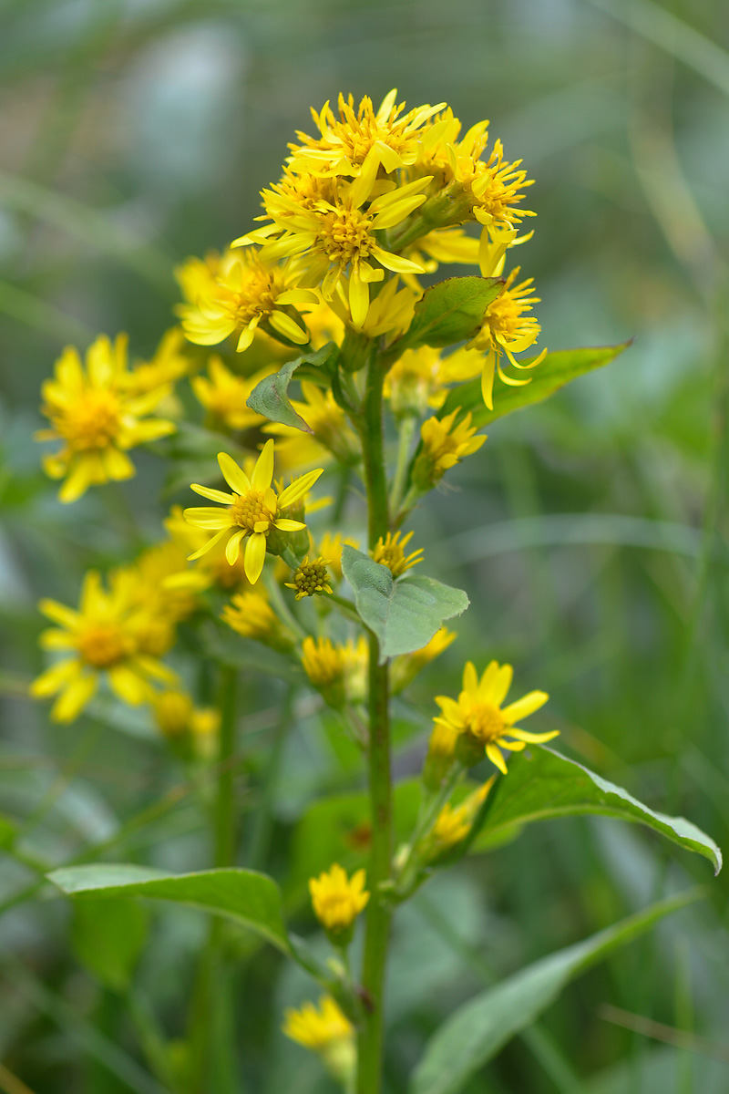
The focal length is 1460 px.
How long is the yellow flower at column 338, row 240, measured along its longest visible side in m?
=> 0.02 m
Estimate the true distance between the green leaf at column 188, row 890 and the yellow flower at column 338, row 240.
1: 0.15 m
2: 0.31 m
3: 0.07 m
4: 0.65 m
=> 3
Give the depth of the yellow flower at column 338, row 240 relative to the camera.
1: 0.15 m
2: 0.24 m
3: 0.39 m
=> 1
